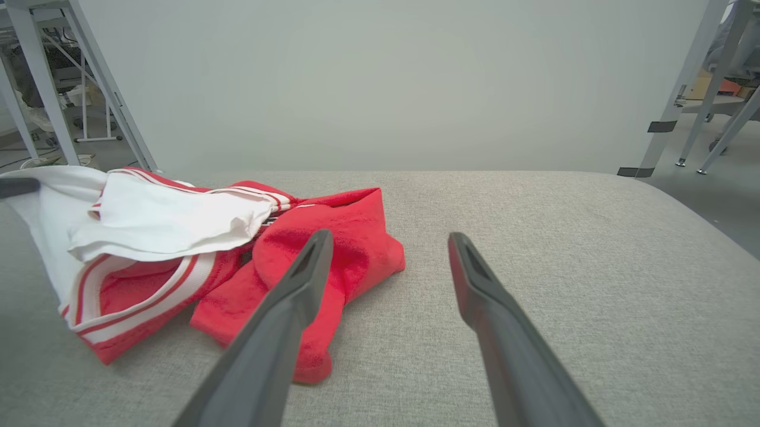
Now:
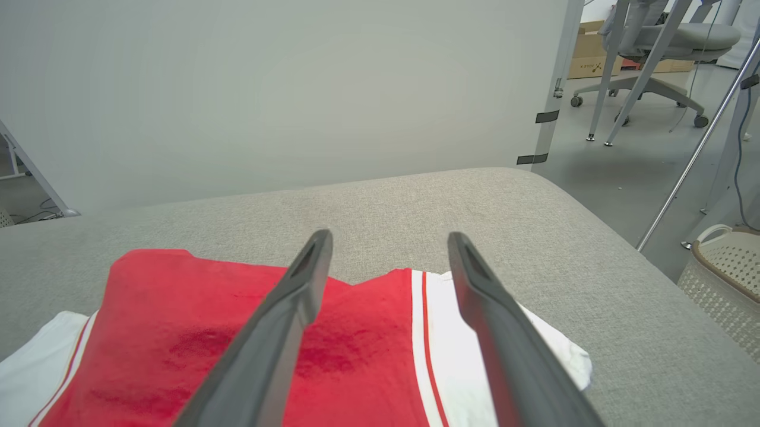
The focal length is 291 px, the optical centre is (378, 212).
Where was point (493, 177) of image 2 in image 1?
[607, 182]
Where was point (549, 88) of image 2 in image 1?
[670, 95]
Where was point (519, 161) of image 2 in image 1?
[620, 172]
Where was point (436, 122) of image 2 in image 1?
[534, 120]
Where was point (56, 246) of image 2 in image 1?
hidden
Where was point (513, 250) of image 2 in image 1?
[652, 261]
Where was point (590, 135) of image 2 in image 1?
[681, 160]
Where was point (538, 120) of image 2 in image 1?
[651, 129]
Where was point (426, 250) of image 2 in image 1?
[548, 247]
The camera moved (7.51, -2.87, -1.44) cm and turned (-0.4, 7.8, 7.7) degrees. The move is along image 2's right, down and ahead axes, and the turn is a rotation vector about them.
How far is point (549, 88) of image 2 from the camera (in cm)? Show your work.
In image 1: (670, 95)
Lens distortion: too large to triangulate
Depth ≈ 55.3 cm
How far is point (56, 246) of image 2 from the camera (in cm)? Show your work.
In image 1: hidden, so can't triangulate
Depth ≈ 36.9 cm
